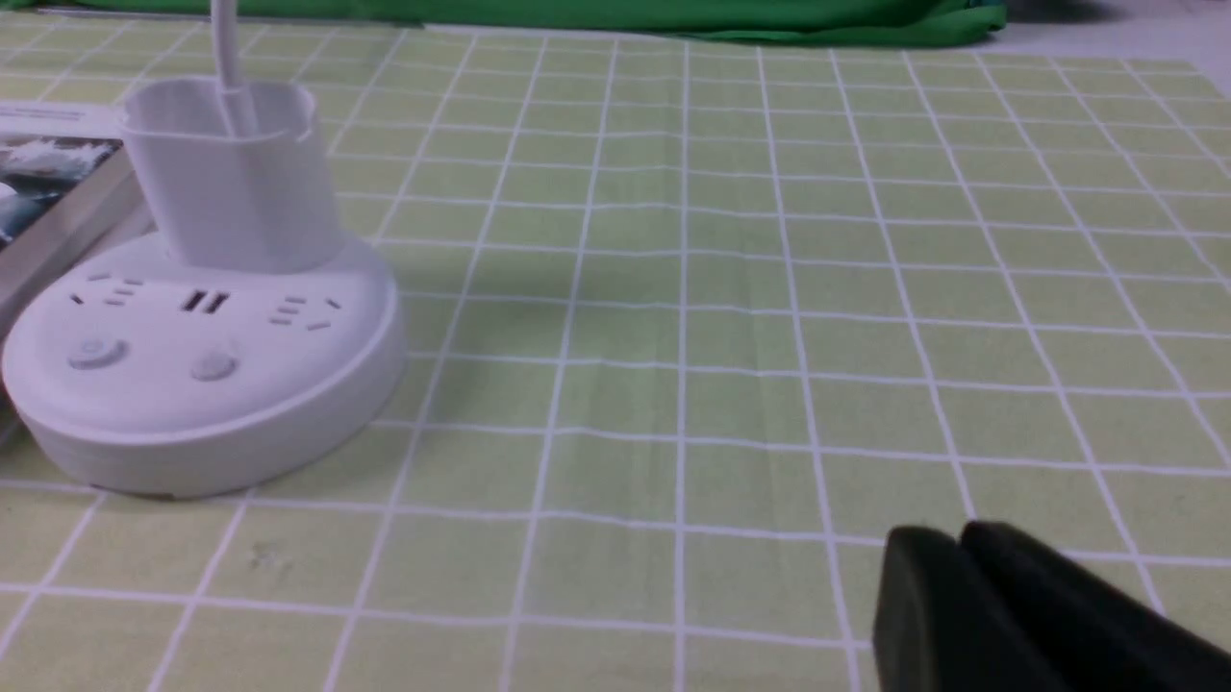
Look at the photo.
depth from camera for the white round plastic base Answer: Depth: 29.3 cm.
